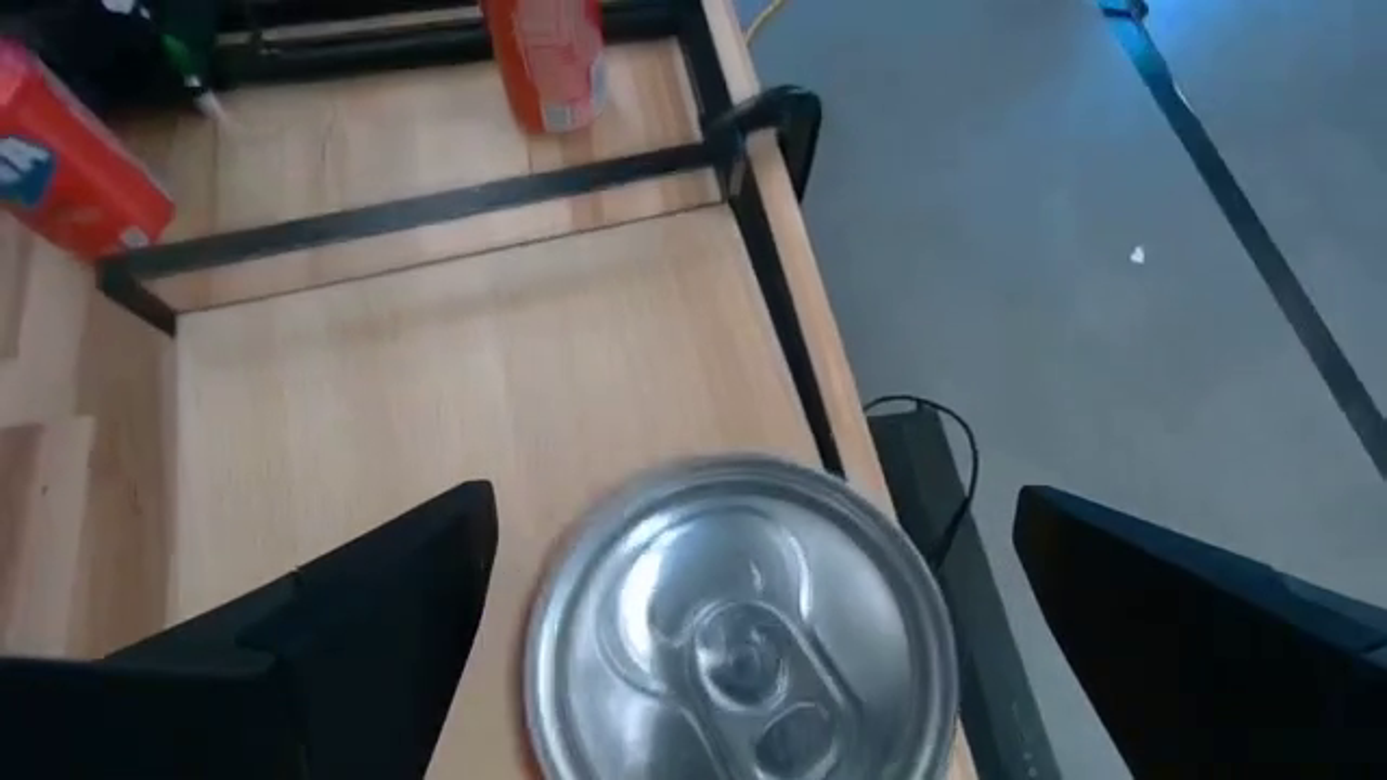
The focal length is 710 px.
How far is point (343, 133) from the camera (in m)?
0.452
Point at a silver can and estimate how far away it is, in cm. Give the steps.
Position in the image: (740, 646)
Opposite edges: (532, 617), (948, 617)
Apparent size = 948 - 532 = 416 px
Physical size: about 12.2 cm
Depth = focal length * physical size / apparent size = 710 * 12.2 / 416 = 20.8 cm
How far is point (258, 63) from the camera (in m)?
0.454
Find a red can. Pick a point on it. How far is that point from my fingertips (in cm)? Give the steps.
Where the fingertips would meet: at (773, 509), depth: about 10.9 cm
Red can: at (547, 31), depth: about 37.9 cm
Ahead = object depth - fingertip depth = 37.9 - 10.9 = 27.0 cm
Right of the fingertips: about -9.6 cm
Down from the fingertips: about -21.3 cm
Straight-line distance = sqrt(ahead^2 + right^2 + down^2) = sqrt(27.0^2 + (-9.6)^2 + (-21.3)^2) = 35.7 cm
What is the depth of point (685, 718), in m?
0.194
